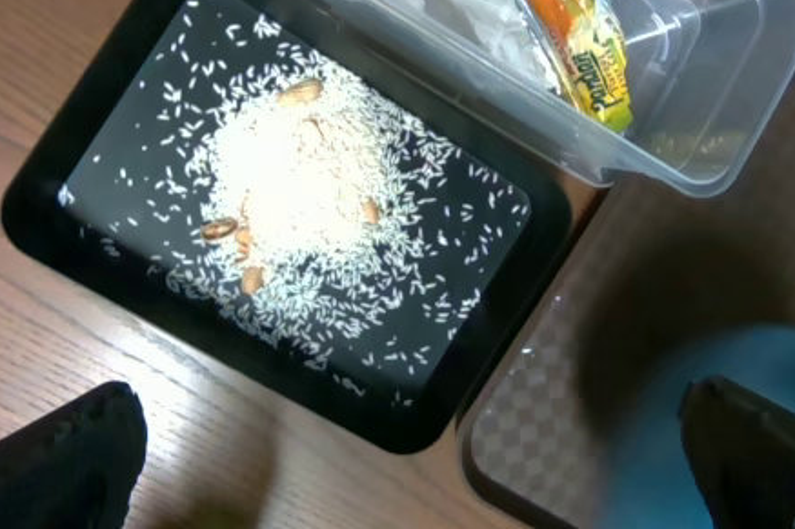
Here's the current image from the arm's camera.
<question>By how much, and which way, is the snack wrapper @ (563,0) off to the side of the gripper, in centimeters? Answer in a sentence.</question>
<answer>The lateral offset of the snack wrapper @ (563,0) from the gripper fingertips is 8.9 centimeters to the right.</answer>
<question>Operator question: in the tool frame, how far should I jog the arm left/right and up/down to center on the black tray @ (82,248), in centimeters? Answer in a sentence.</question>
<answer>The gripper should go 18.6 centimeters to the left and 9.9 centimeters down.</answer>
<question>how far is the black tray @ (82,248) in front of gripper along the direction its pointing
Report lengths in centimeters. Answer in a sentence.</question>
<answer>Projected onto the approach axis, the distance from the fingertips to the black tray @ (82,248) comes to 21.9 centimeters.</answer>
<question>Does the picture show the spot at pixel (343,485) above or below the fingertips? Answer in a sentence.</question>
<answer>The spot at pixel (343,485) appears below the fingertips in the picture.</answer>
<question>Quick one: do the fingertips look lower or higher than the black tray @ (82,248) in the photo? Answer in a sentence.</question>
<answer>The fingertips are lower in the photo.</answer>
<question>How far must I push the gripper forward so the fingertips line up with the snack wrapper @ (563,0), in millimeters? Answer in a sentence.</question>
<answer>Counting only the direction the gripper points, the snack wrapper @ (563,0) is ahead of the jaw tips by 286 millimeters.</answer>
